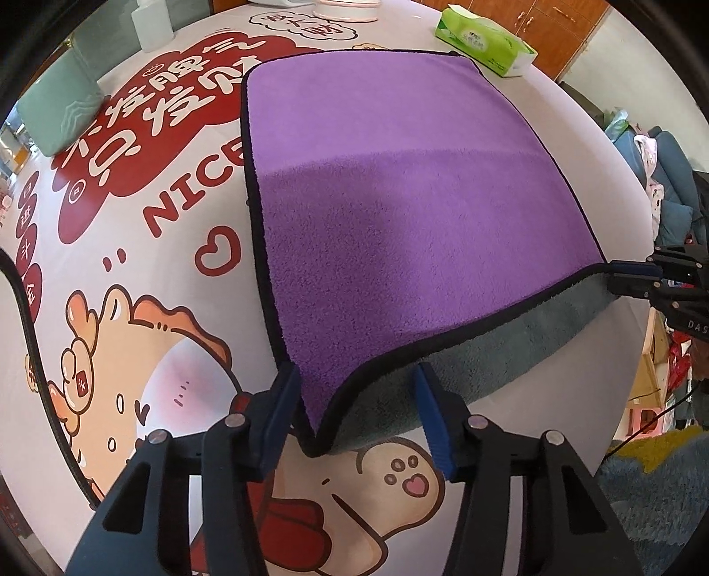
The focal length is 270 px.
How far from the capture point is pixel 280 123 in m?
0.16

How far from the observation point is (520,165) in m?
0.19

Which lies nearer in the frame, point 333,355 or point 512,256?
point 333,355

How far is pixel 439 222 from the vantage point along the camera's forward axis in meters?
0.16

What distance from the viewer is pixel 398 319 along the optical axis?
0.14 m

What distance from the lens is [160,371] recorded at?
12.2 centimetres

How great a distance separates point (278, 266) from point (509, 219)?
16.2cm

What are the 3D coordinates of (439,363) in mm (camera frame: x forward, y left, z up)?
(122, -41, -30)

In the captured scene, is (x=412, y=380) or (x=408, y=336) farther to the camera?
(x=408, y=336)

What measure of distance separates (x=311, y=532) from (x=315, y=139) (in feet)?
0.81

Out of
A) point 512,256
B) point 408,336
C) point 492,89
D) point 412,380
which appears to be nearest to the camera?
point 412,380

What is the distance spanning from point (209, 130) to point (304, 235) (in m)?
0.13

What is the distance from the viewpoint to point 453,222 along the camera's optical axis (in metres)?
0.16

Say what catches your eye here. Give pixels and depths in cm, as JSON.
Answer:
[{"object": "purple towel", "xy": [399, 177], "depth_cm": 16.4}]

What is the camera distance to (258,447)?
2.58 inches

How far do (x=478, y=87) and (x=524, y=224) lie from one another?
191 mm

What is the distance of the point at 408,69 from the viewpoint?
205 mm

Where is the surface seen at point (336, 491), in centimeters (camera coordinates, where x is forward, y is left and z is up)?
(12.0, 0.8, -10.2)
